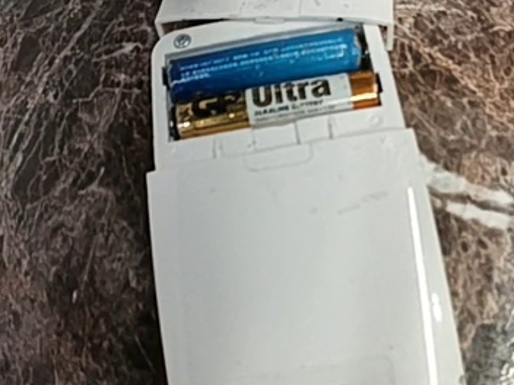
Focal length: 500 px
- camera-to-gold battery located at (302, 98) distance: 10.0 cm
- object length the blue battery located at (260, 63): 4.2 cm
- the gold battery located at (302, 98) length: 4.3 cm
